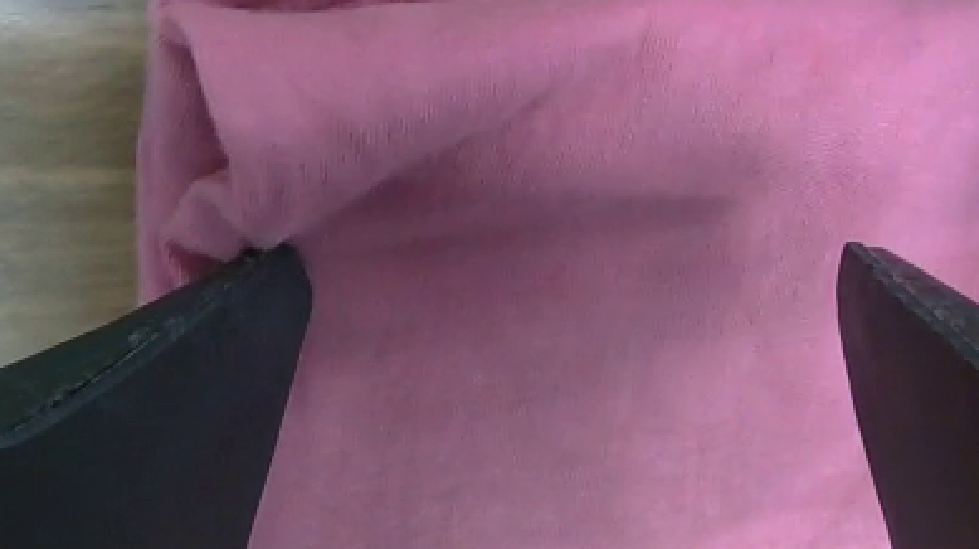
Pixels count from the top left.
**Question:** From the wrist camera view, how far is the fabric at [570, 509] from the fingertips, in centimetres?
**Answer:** 6.0 cm

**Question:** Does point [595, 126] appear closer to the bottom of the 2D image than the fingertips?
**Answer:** no

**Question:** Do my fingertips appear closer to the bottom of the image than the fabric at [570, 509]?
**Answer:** no

